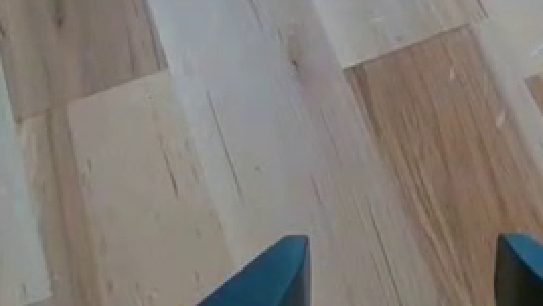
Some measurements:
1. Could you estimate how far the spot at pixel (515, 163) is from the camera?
16.3 centimetres
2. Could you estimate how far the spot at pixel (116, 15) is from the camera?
19.4 centimetres
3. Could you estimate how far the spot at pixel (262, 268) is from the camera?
9.1 centimetres
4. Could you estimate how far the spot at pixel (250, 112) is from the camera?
17.8 centimetres
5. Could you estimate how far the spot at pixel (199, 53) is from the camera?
18.6 centimetres
